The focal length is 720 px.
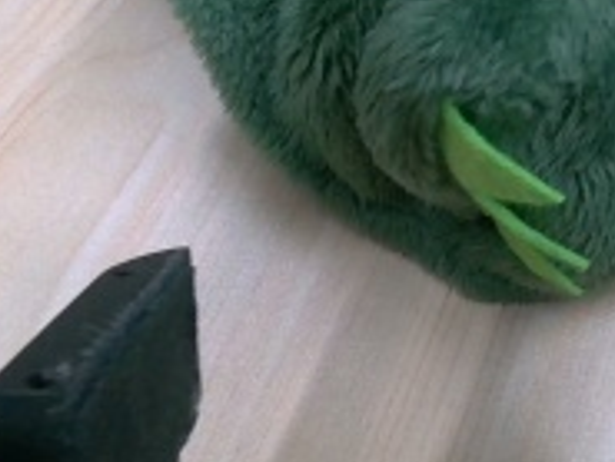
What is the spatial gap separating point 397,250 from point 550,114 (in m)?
0.059

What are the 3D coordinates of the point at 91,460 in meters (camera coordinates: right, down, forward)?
(-0.019, 0.021, 0.067)

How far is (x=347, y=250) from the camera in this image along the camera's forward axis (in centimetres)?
14.9

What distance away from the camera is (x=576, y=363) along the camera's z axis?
137mm

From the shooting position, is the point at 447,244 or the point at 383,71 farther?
the point at 447,244

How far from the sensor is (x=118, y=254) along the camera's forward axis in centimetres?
15.1

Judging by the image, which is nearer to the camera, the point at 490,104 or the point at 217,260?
the point at 490,104

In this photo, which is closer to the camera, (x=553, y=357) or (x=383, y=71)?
(x=383, y=71)

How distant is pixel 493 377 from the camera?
13.6cm

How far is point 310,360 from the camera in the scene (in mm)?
140

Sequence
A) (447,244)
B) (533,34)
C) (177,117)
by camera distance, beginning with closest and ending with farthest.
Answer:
1. (533,34)
2. (447,244)
3. (177,117)

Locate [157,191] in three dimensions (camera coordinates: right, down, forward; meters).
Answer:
(-0.031, -0.008, 0.157)

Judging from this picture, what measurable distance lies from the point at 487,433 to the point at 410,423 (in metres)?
0.015

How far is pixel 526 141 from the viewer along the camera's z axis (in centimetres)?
9.6

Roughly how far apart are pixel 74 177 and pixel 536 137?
0.102m

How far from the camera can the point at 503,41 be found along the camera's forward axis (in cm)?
9.1

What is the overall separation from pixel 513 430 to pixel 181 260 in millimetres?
75

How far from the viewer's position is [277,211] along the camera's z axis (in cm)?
15.4

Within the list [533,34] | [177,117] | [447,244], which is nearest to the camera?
[533,34]

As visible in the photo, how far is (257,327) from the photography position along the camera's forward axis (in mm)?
143

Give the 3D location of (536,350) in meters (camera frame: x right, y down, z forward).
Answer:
(0.045, 0.024, 0.138)

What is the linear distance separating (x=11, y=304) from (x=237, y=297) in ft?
0.143
